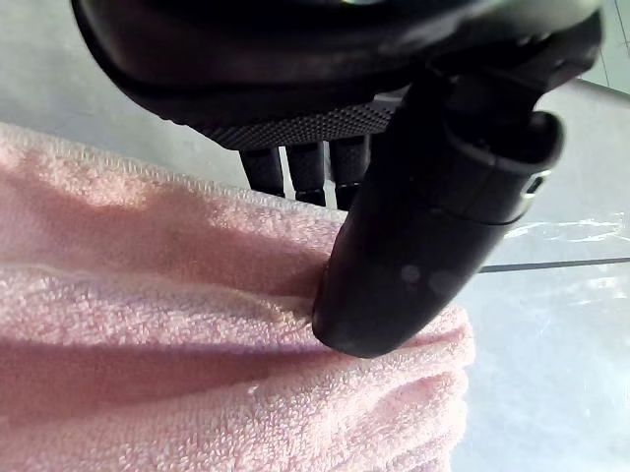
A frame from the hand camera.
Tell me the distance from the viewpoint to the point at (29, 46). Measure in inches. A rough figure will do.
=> 7
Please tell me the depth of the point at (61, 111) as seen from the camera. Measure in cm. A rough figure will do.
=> 18
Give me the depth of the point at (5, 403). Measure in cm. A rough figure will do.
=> 9
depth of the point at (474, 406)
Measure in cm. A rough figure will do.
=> 25
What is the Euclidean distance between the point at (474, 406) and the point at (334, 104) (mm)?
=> 280
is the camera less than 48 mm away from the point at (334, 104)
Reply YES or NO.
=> NO
